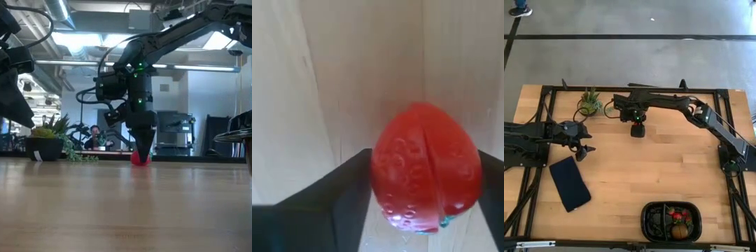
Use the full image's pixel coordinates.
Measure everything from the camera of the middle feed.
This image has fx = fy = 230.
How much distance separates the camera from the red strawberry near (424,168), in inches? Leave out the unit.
2.8
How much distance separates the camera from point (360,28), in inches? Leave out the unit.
3.4
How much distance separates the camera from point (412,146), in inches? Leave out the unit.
2.9
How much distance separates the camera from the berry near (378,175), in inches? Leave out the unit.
3.1
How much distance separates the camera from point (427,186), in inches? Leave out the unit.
2.8
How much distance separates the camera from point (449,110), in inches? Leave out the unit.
3.8
